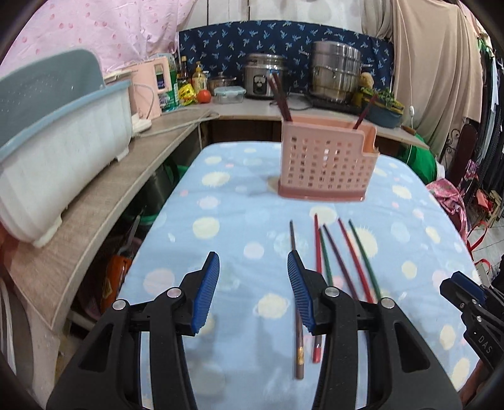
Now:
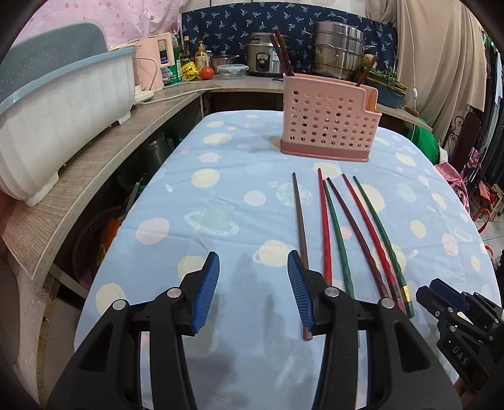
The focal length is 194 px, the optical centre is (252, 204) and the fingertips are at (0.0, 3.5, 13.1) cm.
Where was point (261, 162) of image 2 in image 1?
[260, 209]
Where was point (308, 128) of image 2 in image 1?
[306, 172]
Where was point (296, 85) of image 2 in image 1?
[294, 132]
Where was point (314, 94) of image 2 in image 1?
[313, 140]
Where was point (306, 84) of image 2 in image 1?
[304, 131]
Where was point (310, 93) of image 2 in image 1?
[308, 139]
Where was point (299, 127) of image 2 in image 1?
[296, 172]
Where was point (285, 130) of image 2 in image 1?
[283, 175]
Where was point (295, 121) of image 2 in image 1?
[293, 166]
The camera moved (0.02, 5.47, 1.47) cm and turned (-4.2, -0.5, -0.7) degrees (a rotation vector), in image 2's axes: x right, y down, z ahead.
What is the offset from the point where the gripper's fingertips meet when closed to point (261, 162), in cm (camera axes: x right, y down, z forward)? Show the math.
Match in image 1: (260, 209)
Lens distortion: small
With the camera's turn undone = (260, 209) rotated by (4.2, 0.5, 0.7) degrees = (262, 195)
Shift in y = 195 - 162 = 33 px
Pixels from centre = 195 - 204 = -9 px
Depth = (focal length * move down - pixels from centre * move ahead) / shift = (194 * 5.47 - (-9) * 1.47) / 33 = (1061.18 - (-13.23)) / 33 = 1074.41 / 33 = 32.6 cm
Right of the camera = (x - centre x) * depth / focal length = (261 - 252) * 32.6 / 194 = 1.5 cm
Down from the camera = (y - centre y) * depth / focal length = (162 - 204) * 32.6 / 194 = -7.1 cm
From the fingertips = (right, down, depth) - fingertips = (1.5, -7.1, 32.6) - (0.0, 3.5, 13.1) = (1.5, -10.6, 19.5) cm
If I closed now, would that point be between the fingertips? no
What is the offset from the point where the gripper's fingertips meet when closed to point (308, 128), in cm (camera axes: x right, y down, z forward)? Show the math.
Match in image 1: (306, 172)
Lens distortion: too large to triangulate
Depth ≈ 30.9 cm
Right of the camera ≈ 9.7 cm
Down from the camera ≈ -13.2 cm
From the fingertips = (right, down, depth) - fingertips = (9.7, -13.2, 30.9) - (0.0, 3.5, 13.1) = (9.7, -16.7, 17.8) cm
If I closed now, would that point be between the fingertips? no
